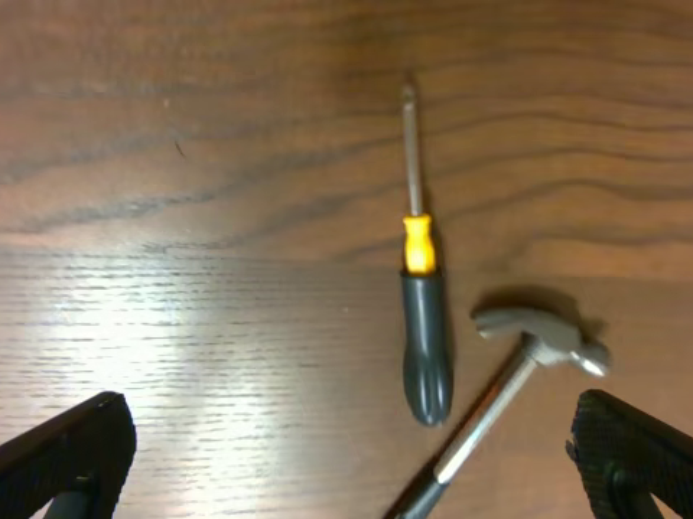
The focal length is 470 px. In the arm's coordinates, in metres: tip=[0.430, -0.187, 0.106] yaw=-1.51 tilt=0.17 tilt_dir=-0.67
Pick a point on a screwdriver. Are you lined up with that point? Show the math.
Screwdriver: at (426, 359)
Spot straight below the gripper: (315, 259)
Offset right in the picture: about 0.047 m
Offset up in the picture: about -0.042 m
Picture right, in the arm's axes = (cos(yaw), sin(yaw)) = (cos(-1.51), sin(-1.51)) = (0.061, -0.998)
Picture up, in the arm's axes = (-sin(yaw), cos(yaw)) = (0.998, 0.061)
Move = offset right * picture right + offset up * picture up = 0.047 * (0.061, -0.998) + (-0.042) * (0.998, 0.061) = (-0.039, -0.049) m
Target = tip + move = (0.430, -0.187) + (-0.039, -0.049) = (0.391, -0.236) m
Distance to move = sqrt((-0.039)^2 + (-0.049)^2) = 0.063 m
Lined up (within 0.02 m)? 0.063 >= 0.02, so no
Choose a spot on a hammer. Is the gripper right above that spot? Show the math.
Hammer: at (552, 346)
Spot straight below the gripper: (315, 259)
Offset right in the picture: about 0.104 m
Offset up in the picture: about -0.038 m
Picture right, in the arm's axes = (cos(yaw), sin(yaw)) = (cos(-1.51), sin(-1.51)) = (0.061, -0.998)
Picture up, in the arm's axes = (-sin(yaw), cos(yaw)) = (0.998, 0.061)
Move = offset right * picture right + offset up * picture up = 0.104 * (0.061, -0.998) + (-0.038) * (0.998, 0.061) = (-0.032, -0.106) m
Target = tip + move = (0.430, -0.187) + (-0.032, -0.106) = (0.398, -0.293) m
Distance to move = sqrt((-0.032)^2 + (-0.106)^2) = 0.111 m
Lined up (within 0.02 m)? 0.111 >= 0.02, so no
